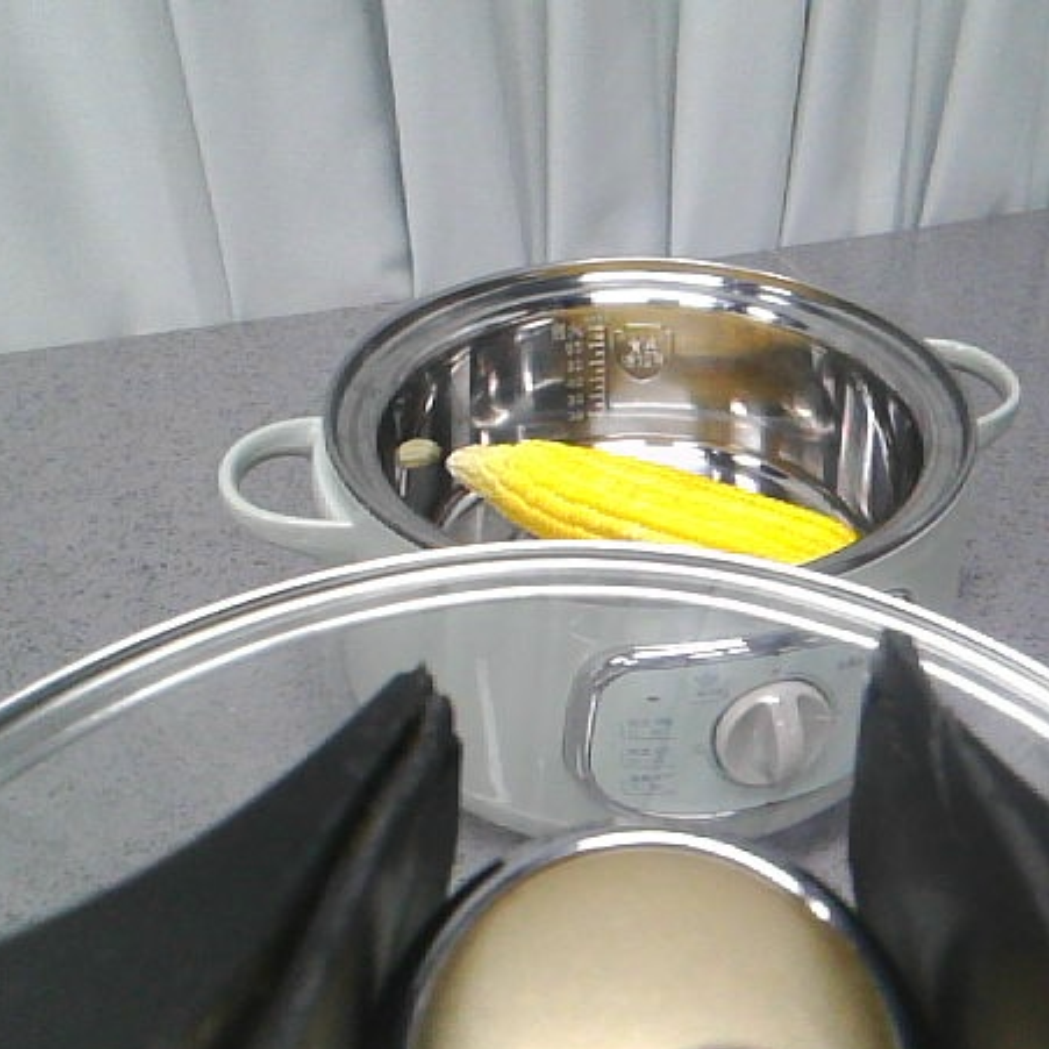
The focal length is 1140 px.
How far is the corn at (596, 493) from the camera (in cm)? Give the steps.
True span ≈ 15.6 cm
Edges: (459, 480), (834, 518)
Span in pixels = √((834 - 459)² + (518 - 480)²) = 377 px
Distance = focal length · true span / span in pixels = 1140 · 15.6 / 377 = 47.2 cm
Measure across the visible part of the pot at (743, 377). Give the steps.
True span ≈ 22.9 cm
Edges: (329, 399), (981, 447)
Span in pixels = √((981 - 329)² + (447 - 399)²) = 654 px
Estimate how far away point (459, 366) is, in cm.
47.5
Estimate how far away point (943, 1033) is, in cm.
9.2
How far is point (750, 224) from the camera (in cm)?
85.6
